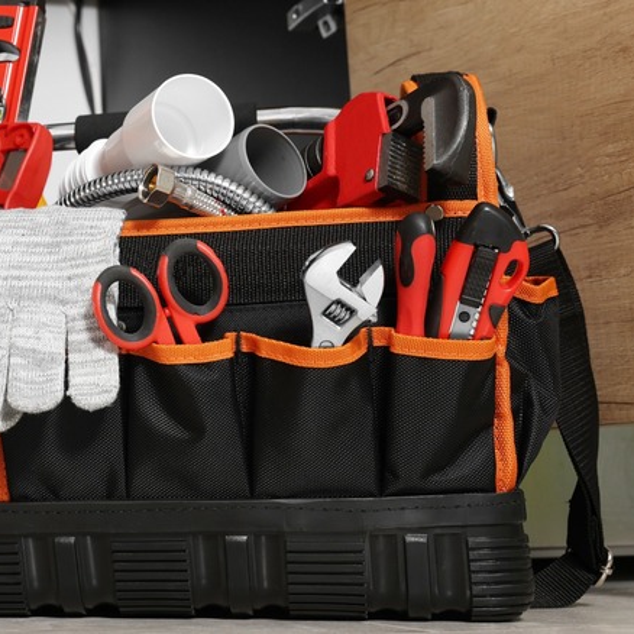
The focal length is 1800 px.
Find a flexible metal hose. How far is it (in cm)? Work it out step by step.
Pixel: (184, 172)
Edge pixels: (71, 190), (274, 207)
Apparent size = sqrt((274 - 71)^2 + (207 - 190)^2) = 204 px
True size: about 12.6 cm
Distance from the camera = focal length * true size / apparent size = 1800 * 12.6 / 204 = 111.2 cm
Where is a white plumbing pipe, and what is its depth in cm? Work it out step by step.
Pixel: (161, 132)
Edge pixels: (61, 183), (227, 100)
Apparent size = sqrt((227 - 61)^2 + (183 - 100)^2) = 186 px
True size: about 11.8 cm
Distance from the camera = focal length * true size / apparent size = 1800 * 11.8 / 186 = 114.2 cm
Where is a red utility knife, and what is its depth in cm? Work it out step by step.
Pixel: (479, 275)
Edge pixels: (453, 337), (504, 212)
Apparent size = sqrt((504 - 453)^2 + (337 - 212)^2) = 135 px
True size: about 7.6 cm
Distance from the camera = focal length * true size / apparent size = 1800 * 7.6 / 135 = 101.3 cm
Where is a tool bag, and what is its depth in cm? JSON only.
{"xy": [219, 440], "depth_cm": 105.0}
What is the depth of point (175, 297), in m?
1.046
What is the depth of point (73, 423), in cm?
107.8
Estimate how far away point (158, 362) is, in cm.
105.1
